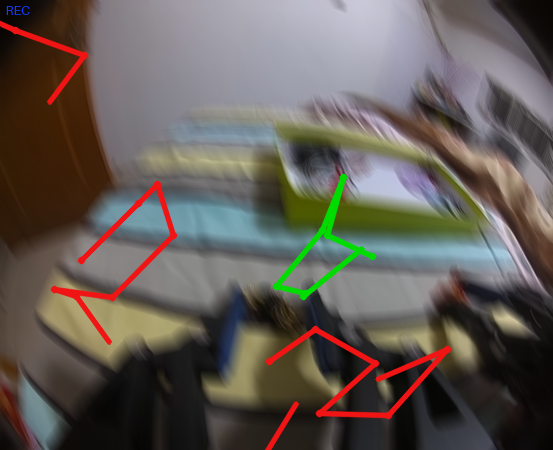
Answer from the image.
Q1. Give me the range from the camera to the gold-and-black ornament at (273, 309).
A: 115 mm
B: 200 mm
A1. A

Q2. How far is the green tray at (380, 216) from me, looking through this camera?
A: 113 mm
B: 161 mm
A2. B

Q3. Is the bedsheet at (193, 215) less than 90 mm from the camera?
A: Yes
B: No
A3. B

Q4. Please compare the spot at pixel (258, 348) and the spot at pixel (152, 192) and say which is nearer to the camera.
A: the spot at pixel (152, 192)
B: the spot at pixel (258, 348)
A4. B

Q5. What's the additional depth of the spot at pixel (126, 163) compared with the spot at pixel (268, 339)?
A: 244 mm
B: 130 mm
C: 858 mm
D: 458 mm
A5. C

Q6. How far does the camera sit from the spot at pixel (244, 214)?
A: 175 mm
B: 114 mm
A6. A

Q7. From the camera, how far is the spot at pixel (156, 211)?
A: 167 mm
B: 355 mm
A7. A

